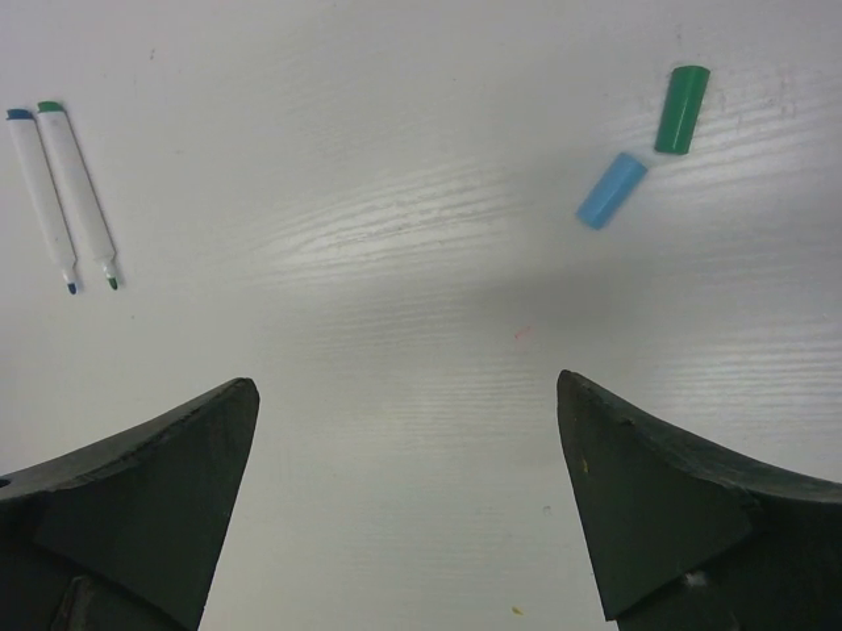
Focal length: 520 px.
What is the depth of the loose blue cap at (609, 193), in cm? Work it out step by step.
Real size ≈ 3.1 cm
Opposite edges: (586, 225), (636, 158)
Size in pixels = sqrt((636 - 586)^2 + (225 - 158)^2) = 84 px
Depth = focal length * real size / size in pixels = 520 * 3.1 / 84 = 19.2 cm
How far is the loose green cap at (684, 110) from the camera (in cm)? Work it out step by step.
Real size ≈ 1.2 cm
Opposite edges: (665, 105), (698, 114)
Size in pixels = sqrt((698 - 665)^2 + (114 - 105)^2) = 34 px
Depth = focal length * real size / size in pixels = 520 * 1.2 / 34 = 18.4 cm
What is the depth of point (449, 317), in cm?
24.6
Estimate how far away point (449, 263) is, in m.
0.240
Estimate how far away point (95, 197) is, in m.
0.305
